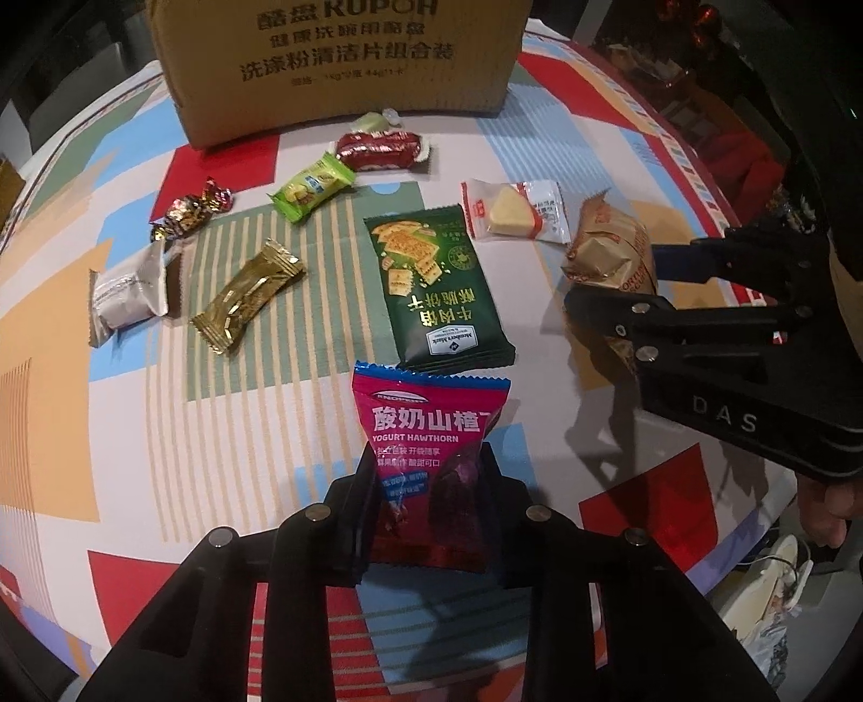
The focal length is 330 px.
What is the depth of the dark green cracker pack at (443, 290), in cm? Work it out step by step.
Real size ≈ 4.7 cm
Edge pixels: (385, 304), (486, 281)
Size in the image = √((486 − 385)² + (304 − 281)²) = 104 px
Depth = focal length × real size ÷ size in the image = 330 × 4.7 ÷ 104 = 14.9 cm
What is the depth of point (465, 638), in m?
0.106
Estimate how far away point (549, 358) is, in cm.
15.1
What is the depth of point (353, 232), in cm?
15.8
